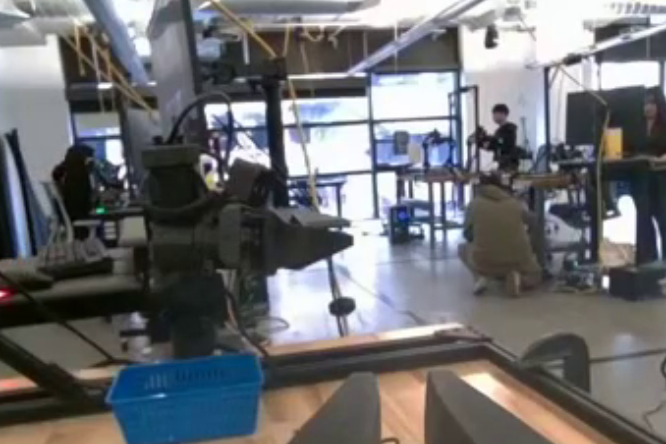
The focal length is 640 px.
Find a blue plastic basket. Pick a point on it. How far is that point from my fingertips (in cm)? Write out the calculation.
Where the fingertips would meet: pixel (404, 398), depth ≈ 10.9 cm
Blue plastic basket: pixel (183, 401), depth ≈ 61.5 cm
Forward = object depth - fingertip depth = 61.5 - 10.9 = 50.6 cm
Right of the fingertips ≈ -16.4 cm
Down from the fingertips ≈ 8.9 cm
Total distance = √(forward² + right² + down²) = √(50.6² + (-16.4)² + 8.9²) = 53.9 cm
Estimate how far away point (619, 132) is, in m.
4.363
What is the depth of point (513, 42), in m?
5.282
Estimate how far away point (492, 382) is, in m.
0.743
